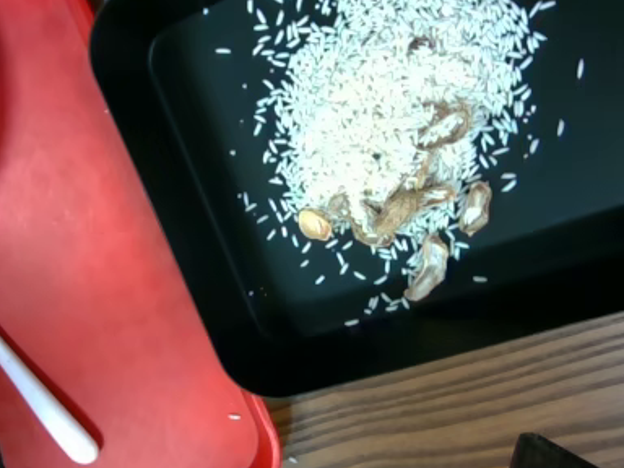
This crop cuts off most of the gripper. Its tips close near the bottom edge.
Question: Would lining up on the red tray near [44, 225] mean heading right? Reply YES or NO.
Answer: NO

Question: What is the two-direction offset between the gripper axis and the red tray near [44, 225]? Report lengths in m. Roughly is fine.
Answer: left: 0.12 metres; down: 0.03 metres

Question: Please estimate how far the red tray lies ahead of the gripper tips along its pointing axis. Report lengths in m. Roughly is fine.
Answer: 0.20 metres

